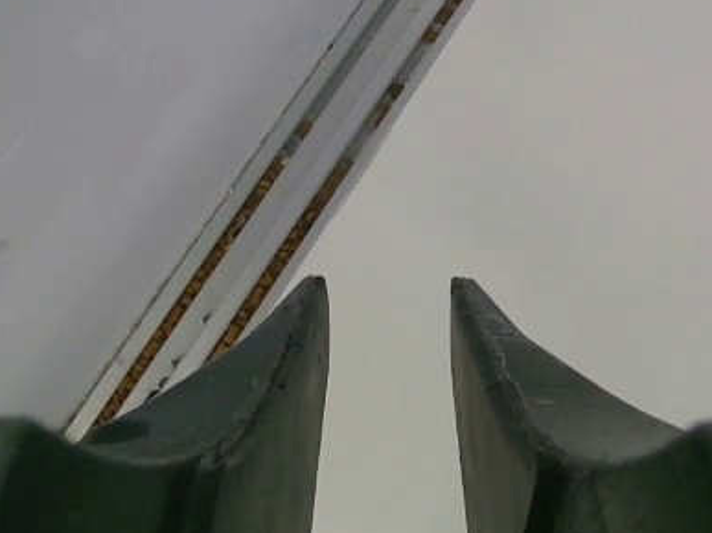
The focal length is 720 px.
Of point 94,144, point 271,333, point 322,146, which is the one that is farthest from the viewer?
point 322,146

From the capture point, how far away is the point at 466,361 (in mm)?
110

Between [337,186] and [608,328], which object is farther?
[337,186]

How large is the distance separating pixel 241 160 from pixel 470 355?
324mm

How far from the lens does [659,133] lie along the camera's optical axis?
356mm

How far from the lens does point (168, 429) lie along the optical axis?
2.99 inches

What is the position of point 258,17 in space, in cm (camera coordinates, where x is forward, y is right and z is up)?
(33.0, -4.6, 11.7)

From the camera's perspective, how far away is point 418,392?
0.346m

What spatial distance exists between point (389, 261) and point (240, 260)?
0.096 metres

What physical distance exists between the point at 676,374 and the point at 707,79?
0.154 meters

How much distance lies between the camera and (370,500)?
34.1 centimetres

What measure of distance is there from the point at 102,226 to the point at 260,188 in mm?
117

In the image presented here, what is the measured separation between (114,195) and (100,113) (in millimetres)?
53

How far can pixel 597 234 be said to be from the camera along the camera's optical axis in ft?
1.150

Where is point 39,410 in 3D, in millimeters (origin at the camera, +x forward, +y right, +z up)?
(371, -157, -71)

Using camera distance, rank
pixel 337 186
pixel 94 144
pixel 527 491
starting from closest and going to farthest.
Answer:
pixel 527 491, pixel 94 144, pixel 337 186

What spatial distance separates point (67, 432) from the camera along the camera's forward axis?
40.3 cm

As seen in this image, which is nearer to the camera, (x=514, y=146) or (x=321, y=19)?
(x=514, y=146)

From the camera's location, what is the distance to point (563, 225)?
353 mm

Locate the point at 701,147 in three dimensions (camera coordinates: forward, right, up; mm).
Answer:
(353, 178, 61)

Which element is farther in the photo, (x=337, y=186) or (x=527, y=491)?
(x=337, y=186)

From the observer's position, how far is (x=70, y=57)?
0.234 m

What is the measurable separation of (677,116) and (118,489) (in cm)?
37.1
